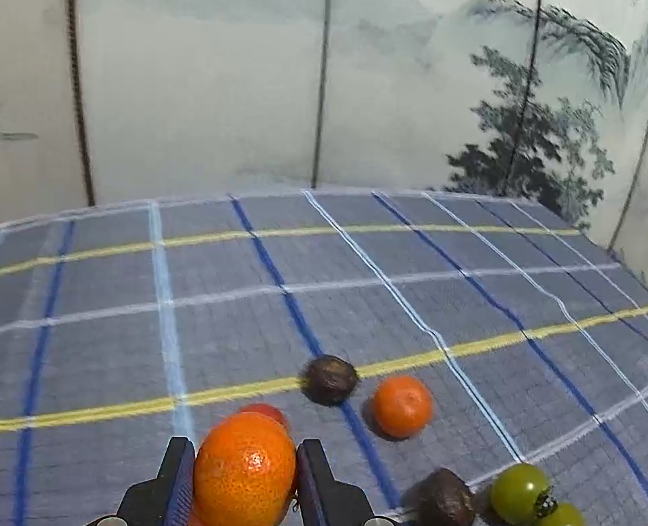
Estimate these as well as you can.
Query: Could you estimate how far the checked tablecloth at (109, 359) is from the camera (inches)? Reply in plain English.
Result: The distance between the lens and the checked tablecloth at (109, 359) is 10.3 inches.
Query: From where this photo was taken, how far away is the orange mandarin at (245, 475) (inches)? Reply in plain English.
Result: The distance from the camera to the orange mandarin at (245, 475) is 3.5 inches.
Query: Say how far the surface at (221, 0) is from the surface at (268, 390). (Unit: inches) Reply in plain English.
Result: Between the surface at (221, 0) and the surface at (268, 390), the distance is 29.8 inches.
